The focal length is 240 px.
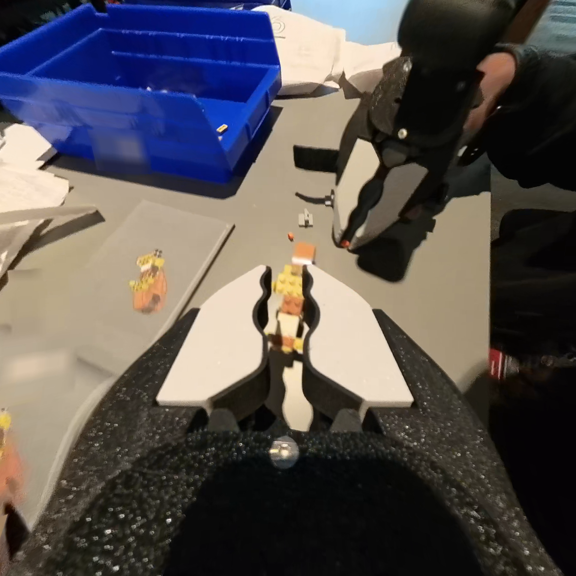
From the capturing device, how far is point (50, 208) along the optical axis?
25.7 centimetres

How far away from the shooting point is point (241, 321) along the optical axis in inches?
3.46

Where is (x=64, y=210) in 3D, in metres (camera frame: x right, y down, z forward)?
(-0.249, -0.086, 0.269)

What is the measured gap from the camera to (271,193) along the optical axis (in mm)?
300

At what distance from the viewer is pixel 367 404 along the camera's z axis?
0.203ft

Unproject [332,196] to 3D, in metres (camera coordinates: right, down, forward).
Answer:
(0.052, -0.108, 0.284)

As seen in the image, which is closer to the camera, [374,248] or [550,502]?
[550,502]

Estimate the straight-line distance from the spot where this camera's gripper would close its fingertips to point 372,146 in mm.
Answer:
145

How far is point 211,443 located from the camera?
5.1 centimetres

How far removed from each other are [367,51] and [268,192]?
32.6 centimetres

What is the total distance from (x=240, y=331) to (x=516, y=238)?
343 millimetres

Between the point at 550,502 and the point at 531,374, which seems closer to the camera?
the point at 550,502

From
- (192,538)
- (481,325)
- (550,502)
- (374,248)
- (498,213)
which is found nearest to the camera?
(192,538)

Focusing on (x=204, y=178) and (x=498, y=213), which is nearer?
(x=204, y=178)

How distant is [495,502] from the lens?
0.05 meters

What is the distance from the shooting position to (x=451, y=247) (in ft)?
0.83

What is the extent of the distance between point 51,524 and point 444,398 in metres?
0.09

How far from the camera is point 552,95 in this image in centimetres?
21.7

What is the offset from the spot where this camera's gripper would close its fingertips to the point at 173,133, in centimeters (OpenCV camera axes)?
(-12.2, -15.4, 11.5)

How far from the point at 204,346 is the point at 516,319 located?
0.26 m

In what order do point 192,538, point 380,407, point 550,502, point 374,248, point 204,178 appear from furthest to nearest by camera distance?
point 204,178 > point 374,248 > point 550,502 > point 380,407 > point 192,538

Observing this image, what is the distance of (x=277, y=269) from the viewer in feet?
0.81

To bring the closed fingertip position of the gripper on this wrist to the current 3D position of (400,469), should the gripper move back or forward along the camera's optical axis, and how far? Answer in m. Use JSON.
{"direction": "back", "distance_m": 0.096}

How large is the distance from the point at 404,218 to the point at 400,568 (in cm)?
28.7

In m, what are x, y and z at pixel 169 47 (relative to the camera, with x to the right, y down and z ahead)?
(-0.179, -0.361, 0.363)

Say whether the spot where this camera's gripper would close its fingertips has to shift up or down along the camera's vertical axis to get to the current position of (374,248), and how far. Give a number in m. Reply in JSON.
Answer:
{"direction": "up", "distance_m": 0.032}

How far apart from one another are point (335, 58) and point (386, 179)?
33.2cm
